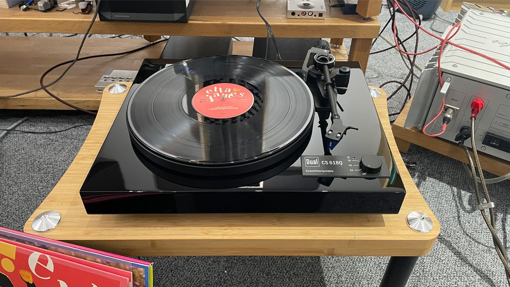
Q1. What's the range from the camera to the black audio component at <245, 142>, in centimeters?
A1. ~77.3 cm

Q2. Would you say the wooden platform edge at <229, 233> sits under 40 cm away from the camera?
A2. no

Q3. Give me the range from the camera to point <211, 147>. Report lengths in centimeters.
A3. ~76.6 cm

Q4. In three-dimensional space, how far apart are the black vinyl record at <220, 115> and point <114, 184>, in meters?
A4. ~0.196 m

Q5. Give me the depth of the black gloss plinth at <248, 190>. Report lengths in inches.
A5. ~29.5 in

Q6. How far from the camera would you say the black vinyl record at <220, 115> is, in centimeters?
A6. ~82.7 cm

